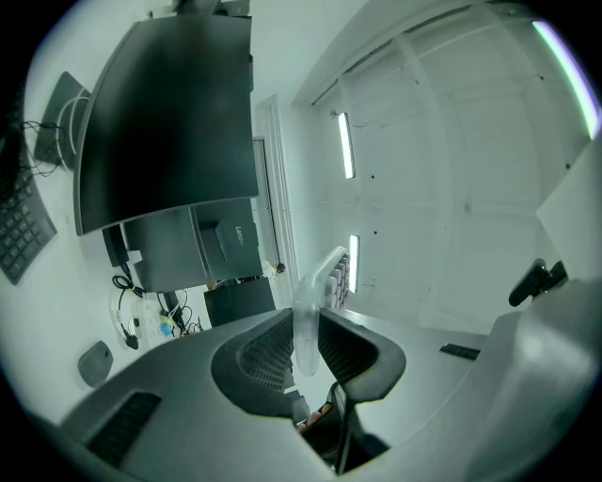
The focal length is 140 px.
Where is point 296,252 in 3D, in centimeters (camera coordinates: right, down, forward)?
(-12.7, 33.2, 339.9)

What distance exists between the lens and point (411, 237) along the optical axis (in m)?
2.003

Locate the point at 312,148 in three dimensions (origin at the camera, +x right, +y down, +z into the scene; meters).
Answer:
(0.267, -2.264, 3.189)

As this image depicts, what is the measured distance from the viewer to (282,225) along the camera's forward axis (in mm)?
3240

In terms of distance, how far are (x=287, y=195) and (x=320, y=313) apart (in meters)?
3.129

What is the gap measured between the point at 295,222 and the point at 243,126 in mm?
3214

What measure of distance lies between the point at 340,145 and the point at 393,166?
1406 mm

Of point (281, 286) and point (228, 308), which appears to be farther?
point (281, 286)

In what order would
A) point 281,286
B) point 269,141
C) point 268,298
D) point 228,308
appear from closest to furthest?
point 228,308
point 268,298
point 269,141
point 281,286

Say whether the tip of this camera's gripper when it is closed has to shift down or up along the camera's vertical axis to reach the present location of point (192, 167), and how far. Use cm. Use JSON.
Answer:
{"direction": "up", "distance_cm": 15.5}

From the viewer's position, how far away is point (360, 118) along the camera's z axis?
2.191 m

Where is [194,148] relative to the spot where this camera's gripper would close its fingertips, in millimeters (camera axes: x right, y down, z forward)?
(-164, -185, 45)

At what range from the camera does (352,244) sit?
2516 millimetres

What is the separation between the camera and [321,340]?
0.095 meters

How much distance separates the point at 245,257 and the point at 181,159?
1.790 ft

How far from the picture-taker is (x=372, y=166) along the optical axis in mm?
2359

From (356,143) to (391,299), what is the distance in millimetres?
3289

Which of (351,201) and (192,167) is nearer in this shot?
(192,167)

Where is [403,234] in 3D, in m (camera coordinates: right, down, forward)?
(1.738, -0.070, 2.124)

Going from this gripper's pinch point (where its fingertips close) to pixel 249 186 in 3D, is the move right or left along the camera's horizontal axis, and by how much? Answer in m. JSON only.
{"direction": "left", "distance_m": 0.090}

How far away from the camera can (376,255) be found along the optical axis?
8.951 feet

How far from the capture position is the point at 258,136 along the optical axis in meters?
2.852

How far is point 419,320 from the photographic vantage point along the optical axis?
1.934 metres

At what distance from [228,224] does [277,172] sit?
2839 millimetres

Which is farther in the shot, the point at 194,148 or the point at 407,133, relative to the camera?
the point at 407,133

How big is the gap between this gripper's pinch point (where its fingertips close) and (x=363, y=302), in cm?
379.4

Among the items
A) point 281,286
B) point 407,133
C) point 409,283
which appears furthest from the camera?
point 281,286
